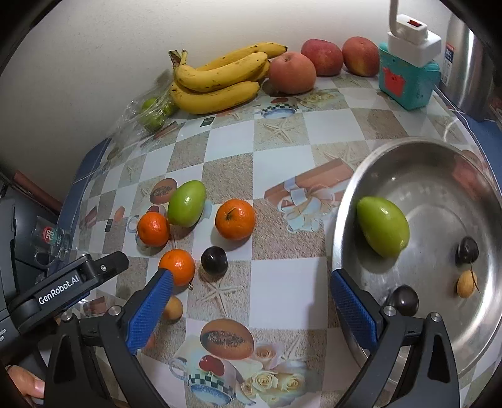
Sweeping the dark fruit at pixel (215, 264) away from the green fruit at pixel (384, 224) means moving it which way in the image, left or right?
left
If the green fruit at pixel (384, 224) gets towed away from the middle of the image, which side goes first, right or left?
right
